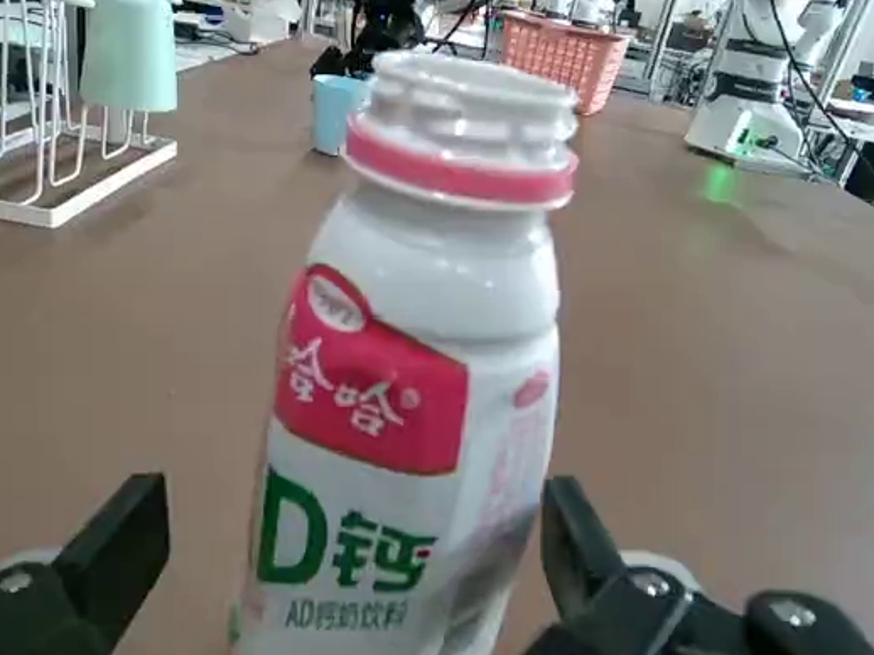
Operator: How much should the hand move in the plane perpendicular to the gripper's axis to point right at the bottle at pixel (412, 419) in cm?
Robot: Right 1.2 cm, up 3.3 cm.
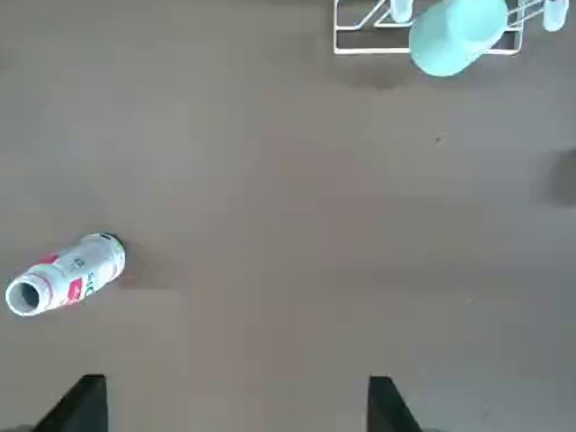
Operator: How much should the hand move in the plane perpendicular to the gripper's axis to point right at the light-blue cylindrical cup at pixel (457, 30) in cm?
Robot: Right 17.9 cm, up 20.6 cm.
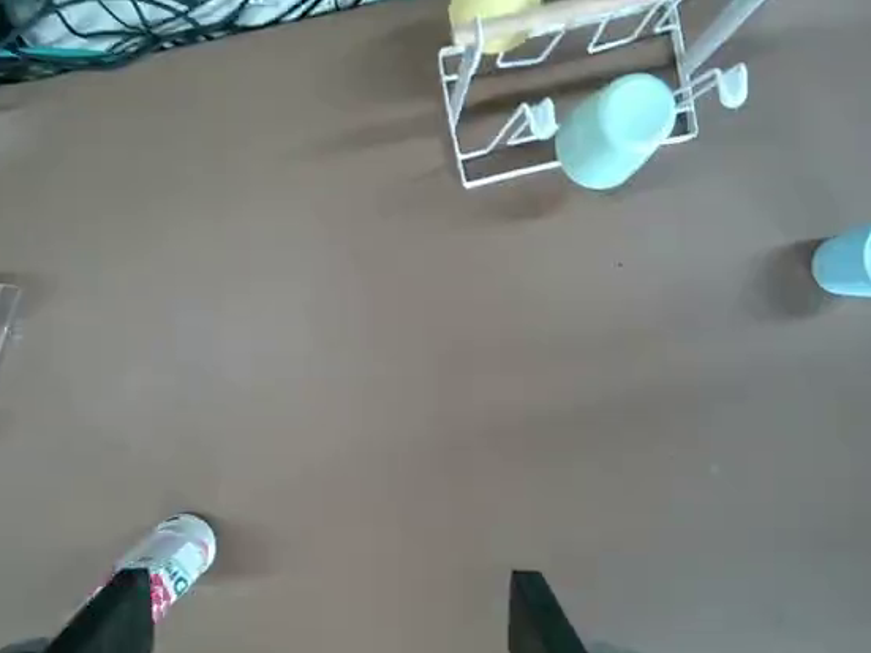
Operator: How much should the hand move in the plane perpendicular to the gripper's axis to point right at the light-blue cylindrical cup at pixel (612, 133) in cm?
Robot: Right 18.1 cm, up 19.2 cm.
